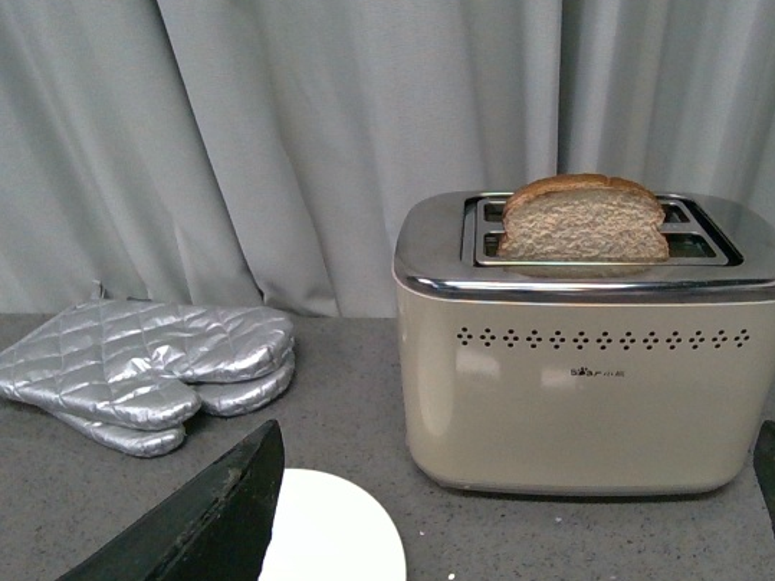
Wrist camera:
jaw tip to the toaster located at <561, 378> distance	254mm
the bread located at <570, 217> ahead of fingertips along the approach axis	242mm
side offset from the fingertips to the bread located at <570, 217>	right: 55mm
